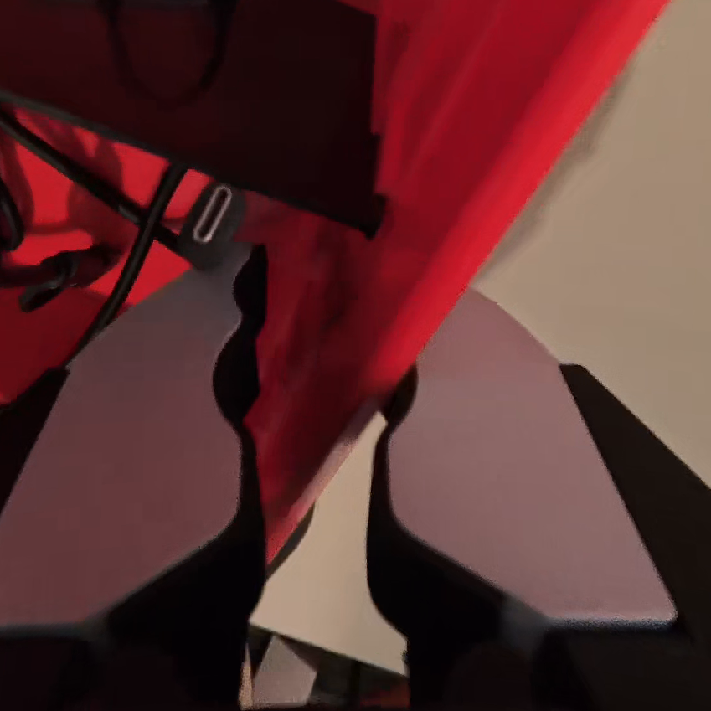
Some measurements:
Q1. Pixel (337, 259) is it farther from camera than pixel (471, 182)? Reply YES or NO.
A1. YES

Q2. Is it pixel (2, 605) or pixel (667, 24) that's farther from the camera?
A2. Looks like pixel (667, 24).

Q3. Could you estimate how far pixel (189, 457) is from the camera? (Unit: centimeters)
A3. Around 8.2 centimetres.

